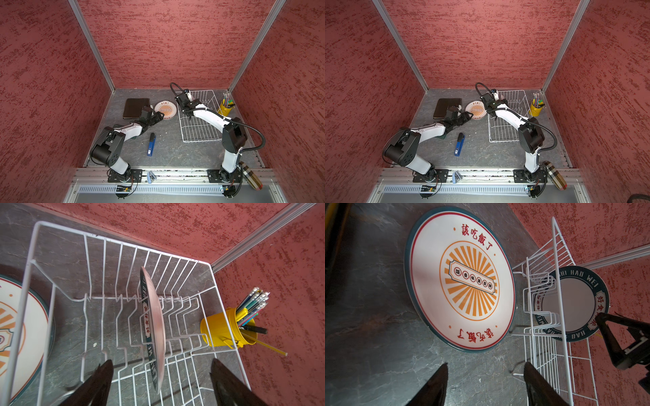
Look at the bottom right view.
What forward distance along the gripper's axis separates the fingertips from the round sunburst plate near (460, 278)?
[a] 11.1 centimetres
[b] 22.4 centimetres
[a]
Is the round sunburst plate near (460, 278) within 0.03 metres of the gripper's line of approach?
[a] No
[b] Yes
[a]
